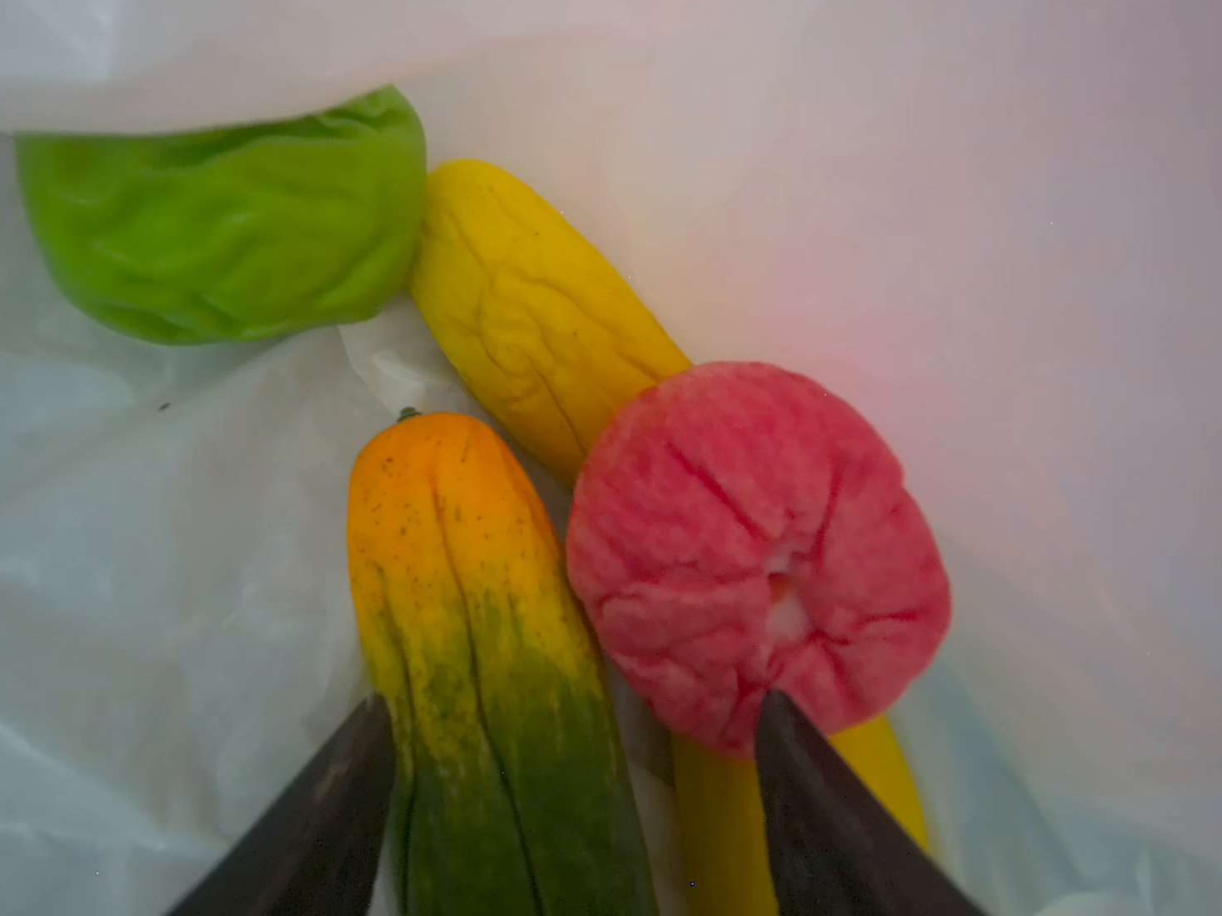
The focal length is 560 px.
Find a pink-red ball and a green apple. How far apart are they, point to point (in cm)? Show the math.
Pink-red ball: pixel (753, 548), depth ≈ 9.0 cm
Green apple: pixel (225, 227), depth ≈ 10.4 cm
Offset across the image ≈ 10.7 cm
Depth offset = 10.4 - 9.0 = 1.4 cm
Straight-line distance = √(offset across the image² + depth offset²) = √(10.7² + 1.4²) = 10.8 cm
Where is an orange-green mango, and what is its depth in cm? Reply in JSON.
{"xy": [459, 609], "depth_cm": 10.7}
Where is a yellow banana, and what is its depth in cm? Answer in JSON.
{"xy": [538, 305], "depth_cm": 14.2}
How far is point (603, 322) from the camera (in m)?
0.14
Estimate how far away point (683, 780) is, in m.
0.12
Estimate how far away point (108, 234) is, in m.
0.10
